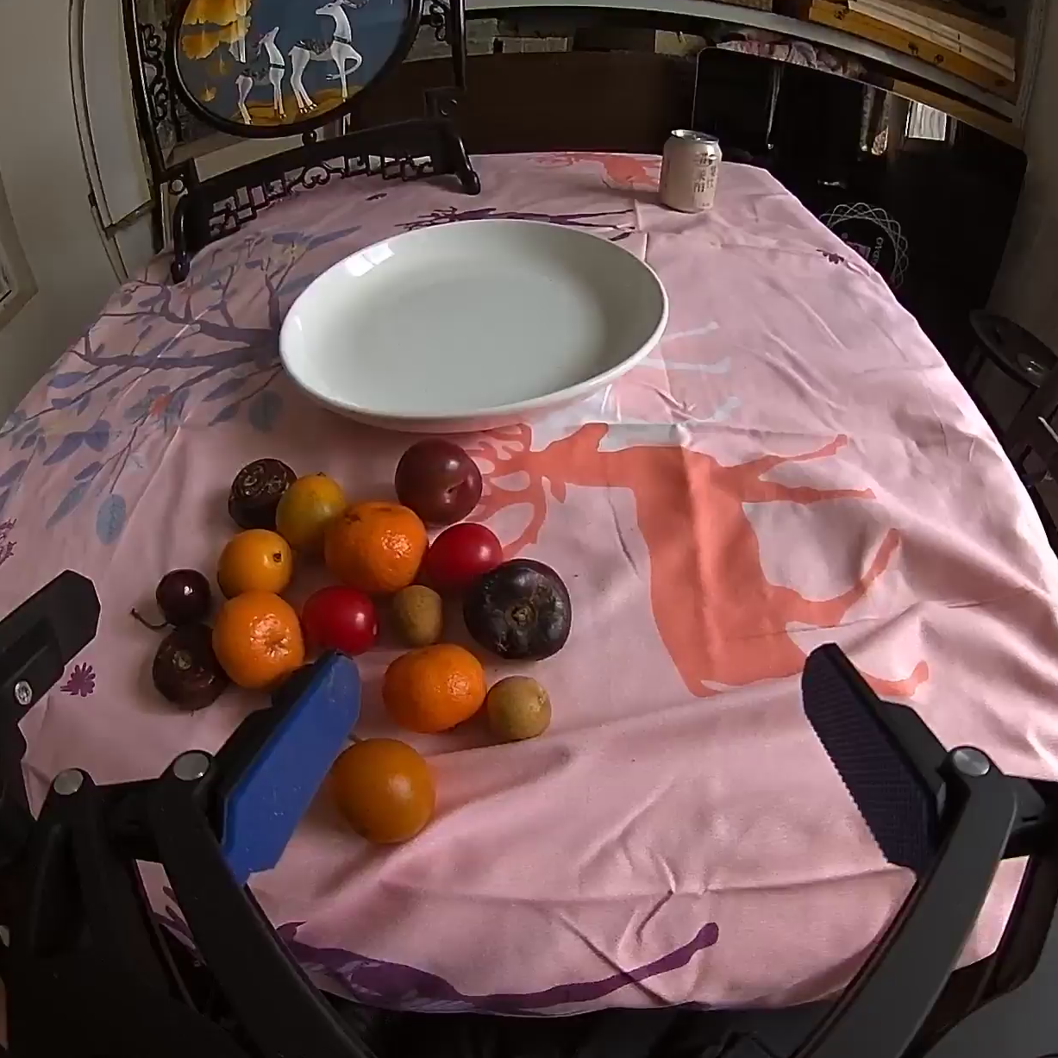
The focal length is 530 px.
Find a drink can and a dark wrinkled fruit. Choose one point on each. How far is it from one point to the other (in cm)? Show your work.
Drink can: pixel (689, 172), depth ≈ 48.6 cm
Dark wrinkled fruit: pixel (516, 608), depth ≈ 19.6 cm
Difference in the image plane ≈ 41.7 cm
Depth difference = 48.6 - 19.6 = 29.0 cm
Distance = √(difference in the image plane² + depth difference²) = √(41.7² + 29.0²) = 50.8 cm
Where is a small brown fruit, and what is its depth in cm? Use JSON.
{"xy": [516, 705], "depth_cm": 17.3}
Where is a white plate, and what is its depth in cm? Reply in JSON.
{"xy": [464, 324], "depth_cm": 34.3}
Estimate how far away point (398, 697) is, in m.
0.168
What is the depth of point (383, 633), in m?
0.205
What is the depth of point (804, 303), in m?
0.389
